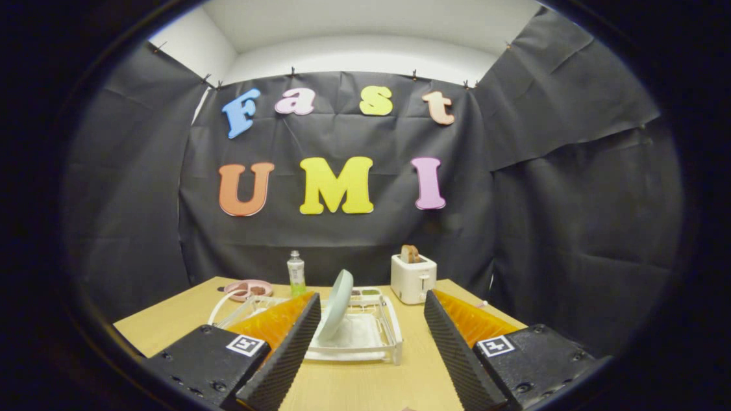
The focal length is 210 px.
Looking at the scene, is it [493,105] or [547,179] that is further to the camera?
[493,105]

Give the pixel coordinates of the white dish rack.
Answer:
(388, 338)

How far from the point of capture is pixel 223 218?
2.940 feet

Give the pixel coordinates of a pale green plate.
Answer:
(336,304)

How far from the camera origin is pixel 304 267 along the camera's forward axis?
0.93 m

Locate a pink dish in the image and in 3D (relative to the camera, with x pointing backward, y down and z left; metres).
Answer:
[248,289], at (-0.636, 0.356, 0.446)

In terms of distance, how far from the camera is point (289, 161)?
0.97m

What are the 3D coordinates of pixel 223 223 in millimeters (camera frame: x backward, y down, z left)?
(-893, 97, 735)

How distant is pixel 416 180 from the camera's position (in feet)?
3.38

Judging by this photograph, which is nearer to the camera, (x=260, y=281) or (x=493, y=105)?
(x=260, y=281)

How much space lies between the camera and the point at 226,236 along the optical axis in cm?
88.8

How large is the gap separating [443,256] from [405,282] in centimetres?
45.5

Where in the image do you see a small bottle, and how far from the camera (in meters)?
(296, 273), 0.665 meters

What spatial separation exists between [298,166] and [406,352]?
3.152ft

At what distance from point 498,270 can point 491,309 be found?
0.57 m

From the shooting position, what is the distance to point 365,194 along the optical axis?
3.279ft

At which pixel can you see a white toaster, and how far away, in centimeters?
(413, 278), 63.3 centimeters

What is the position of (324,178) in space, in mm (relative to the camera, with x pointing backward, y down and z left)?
(-988, -151, 196)

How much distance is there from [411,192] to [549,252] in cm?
74.7

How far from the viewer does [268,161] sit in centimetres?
96.2

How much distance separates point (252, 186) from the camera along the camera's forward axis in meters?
0.94

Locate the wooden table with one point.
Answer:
[345, 389]
